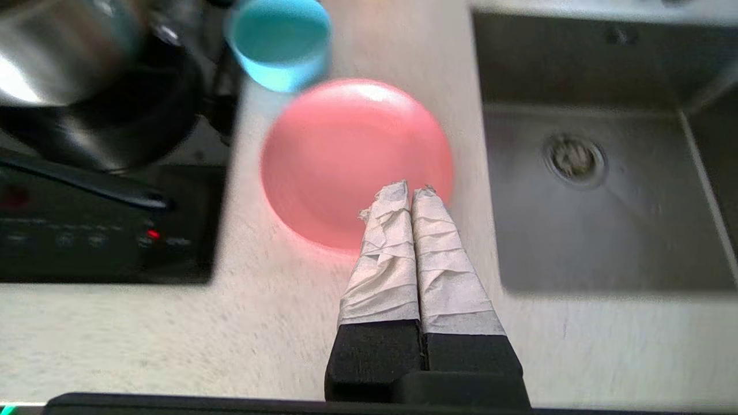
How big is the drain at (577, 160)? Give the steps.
True size ~ 11.4 cm
Opposite edges: (544, 150), (605, 170)
Size in the image = sqrt((605 - 544)**2 + (170 - 150)**2) = 64 px
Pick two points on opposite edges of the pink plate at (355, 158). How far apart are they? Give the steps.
True size ~ 19.1 cm
Opposite edges: (270, 205), (432, 116)
Size in the image = sqrt((432 - 270)**2 + (205 - 116)**2) = 185 px
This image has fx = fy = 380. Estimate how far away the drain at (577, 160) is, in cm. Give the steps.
Depth = focal length * true size / size in the image = 380 * 11.4 / 64 = 67.7 cm
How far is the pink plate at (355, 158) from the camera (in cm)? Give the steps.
Depth = focal length * true size / size in the image = 380 * 19.1 / 185 = 39.2 cm
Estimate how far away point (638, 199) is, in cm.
65.5
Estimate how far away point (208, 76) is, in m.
0.435
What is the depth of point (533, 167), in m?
0.676
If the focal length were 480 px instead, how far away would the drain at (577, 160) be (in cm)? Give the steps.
Depth = focal length * true size / size in the image = 480 * 11.4 / 64 = 85.5 cm
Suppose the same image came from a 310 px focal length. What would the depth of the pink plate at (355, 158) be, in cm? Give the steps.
Depth = focal length * true size / size in the image = 310 * 19.1 / 185 = 32.0 cm
